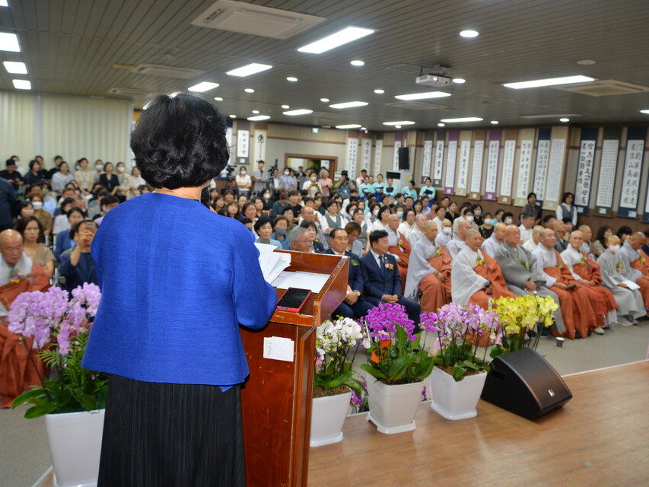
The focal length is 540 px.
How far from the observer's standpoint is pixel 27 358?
3.66 meters

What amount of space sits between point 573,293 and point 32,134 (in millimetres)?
11221

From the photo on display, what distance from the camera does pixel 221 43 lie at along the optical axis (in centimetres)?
581

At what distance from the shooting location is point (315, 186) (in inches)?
528

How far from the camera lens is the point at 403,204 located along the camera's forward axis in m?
11.7

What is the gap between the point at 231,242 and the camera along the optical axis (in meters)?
1.17

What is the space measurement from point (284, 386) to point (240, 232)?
54 centimetres

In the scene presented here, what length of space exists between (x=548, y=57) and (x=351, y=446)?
458cm

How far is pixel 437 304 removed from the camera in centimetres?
629

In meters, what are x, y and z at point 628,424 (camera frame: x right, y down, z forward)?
(1.61, 0.96, 2.84)

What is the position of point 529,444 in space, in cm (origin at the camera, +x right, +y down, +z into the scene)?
(98, 96, 255)

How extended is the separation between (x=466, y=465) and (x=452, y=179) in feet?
42.9

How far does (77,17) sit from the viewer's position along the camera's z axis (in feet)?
16.7

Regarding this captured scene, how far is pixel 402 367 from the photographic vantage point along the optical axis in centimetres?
247

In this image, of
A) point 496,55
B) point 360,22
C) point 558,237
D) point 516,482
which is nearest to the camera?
point 516,482

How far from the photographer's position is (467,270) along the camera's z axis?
5.89m

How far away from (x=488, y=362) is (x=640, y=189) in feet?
30.1

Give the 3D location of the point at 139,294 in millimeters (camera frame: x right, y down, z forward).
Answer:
(-401, 110, 1180)

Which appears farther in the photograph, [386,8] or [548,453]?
[386,8]

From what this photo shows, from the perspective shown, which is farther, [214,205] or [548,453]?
[214,205]

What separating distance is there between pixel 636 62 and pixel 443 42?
6.37ft

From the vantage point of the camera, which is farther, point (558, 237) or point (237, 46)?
point (558, 237)

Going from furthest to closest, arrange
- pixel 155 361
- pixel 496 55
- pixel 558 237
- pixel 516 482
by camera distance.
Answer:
pixel 558 237 → pixel 496 55 → pixel 516 482 → pixel 155 361
